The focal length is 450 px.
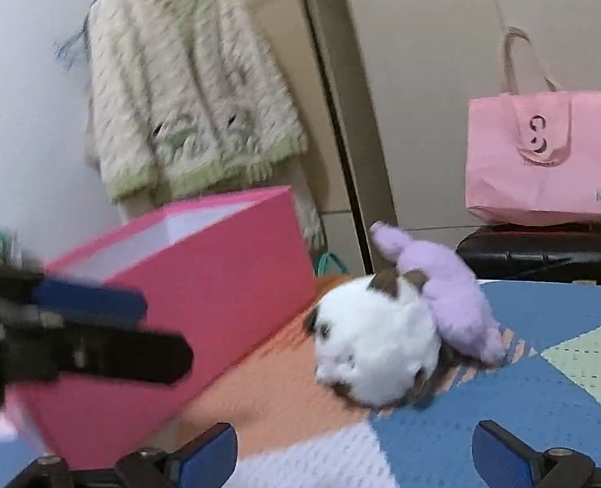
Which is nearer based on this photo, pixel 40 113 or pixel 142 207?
pixel 142 207

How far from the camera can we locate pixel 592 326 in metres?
0.273

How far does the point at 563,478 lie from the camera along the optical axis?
0.239 ft

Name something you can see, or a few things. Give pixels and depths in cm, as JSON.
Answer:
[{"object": "black suitcase", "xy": [543, 257], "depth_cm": 76.7}]

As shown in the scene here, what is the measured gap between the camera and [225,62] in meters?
1.187

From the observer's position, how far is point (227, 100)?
46.75 inches

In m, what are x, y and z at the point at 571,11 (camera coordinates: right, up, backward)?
(0.536, 0.524, -0.759)

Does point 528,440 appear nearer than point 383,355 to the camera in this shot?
Yes

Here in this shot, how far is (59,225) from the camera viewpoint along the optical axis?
4.840ft

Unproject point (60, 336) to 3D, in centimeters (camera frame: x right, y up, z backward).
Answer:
(-6.7, -2.3, -11.4)

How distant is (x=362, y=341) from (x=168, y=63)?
3.412 ft

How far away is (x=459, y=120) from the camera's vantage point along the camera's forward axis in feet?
3.239

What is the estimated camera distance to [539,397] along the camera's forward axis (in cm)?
22.0

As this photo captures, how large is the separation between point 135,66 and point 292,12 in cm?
49.2

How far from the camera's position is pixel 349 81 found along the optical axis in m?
1.299

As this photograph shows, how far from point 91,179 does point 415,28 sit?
120.0cm

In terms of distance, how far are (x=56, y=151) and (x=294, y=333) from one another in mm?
1445

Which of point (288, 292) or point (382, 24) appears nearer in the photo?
point (288, 292)
